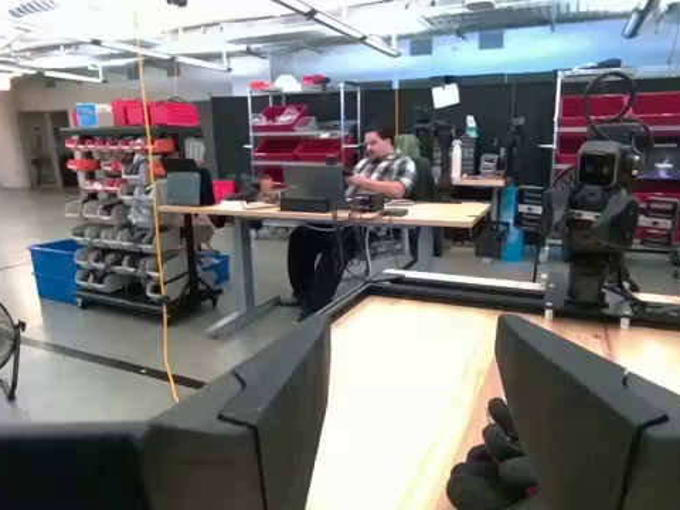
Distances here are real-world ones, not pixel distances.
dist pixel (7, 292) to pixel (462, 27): 4.9 m
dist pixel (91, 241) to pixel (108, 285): 0.3 m
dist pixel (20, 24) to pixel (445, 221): 4.7 m
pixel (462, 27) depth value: 4.8 m
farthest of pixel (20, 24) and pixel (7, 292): pixel (20, 24)
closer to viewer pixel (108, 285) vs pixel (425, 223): pixel (425, 223)
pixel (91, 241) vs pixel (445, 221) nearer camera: pixel (445, 221)
